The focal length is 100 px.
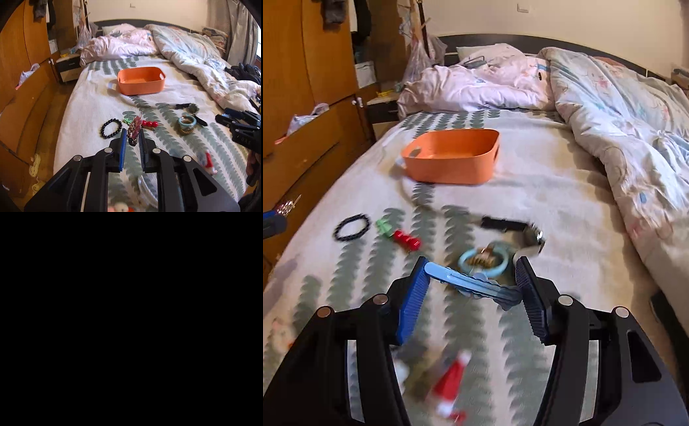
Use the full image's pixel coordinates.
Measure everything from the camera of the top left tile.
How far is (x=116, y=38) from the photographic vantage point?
29.47 inches

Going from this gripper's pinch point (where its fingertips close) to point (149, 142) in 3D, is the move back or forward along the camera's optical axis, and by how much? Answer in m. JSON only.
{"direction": "back", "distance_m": 0.042}

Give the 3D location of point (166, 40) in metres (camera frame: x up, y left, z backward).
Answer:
(0.648, -0.352, -0.805)

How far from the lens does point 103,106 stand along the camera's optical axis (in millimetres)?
362

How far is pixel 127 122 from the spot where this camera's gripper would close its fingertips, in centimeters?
18.7

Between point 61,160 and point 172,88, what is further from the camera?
point 172,88

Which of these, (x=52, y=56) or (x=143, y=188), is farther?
(x=52, y=56)

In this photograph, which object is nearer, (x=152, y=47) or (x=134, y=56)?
(x=134, y=56)

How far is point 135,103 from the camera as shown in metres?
0.37

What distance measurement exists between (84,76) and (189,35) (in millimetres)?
1663

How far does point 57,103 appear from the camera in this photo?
102.6cm

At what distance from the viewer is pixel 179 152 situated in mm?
232

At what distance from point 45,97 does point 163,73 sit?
43.19 inches

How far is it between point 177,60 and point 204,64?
35.6cm

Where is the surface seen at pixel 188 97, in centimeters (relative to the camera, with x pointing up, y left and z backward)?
(4.1, -25.4, -39.4)

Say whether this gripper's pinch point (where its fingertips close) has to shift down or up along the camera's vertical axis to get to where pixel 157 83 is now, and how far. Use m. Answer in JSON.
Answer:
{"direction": "up", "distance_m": 0.124}

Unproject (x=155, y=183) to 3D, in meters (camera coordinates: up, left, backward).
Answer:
(-0.184, -0.059, -0.183)

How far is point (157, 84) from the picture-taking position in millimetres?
381

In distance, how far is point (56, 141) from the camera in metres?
0.67

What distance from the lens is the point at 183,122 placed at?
0.29m

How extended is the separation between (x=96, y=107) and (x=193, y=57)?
946 millimetres

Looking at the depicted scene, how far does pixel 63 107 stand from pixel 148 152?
119.9cm

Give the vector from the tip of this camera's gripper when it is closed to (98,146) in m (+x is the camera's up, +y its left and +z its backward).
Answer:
(-0.074, 0.089, -0.119)

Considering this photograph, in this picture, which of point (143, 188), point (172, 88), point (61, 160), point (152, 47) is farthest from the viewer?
point (152, 47)

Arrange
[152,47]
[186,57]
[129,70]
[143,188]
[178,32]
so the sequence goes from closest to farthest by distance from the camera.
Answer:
[143,188]
[129,70]
[186,57]
[152,47]
[178,32]

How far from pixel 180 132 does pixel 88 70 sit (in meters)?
0.69

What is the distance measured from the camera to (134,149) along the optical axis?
25.2 centimetres
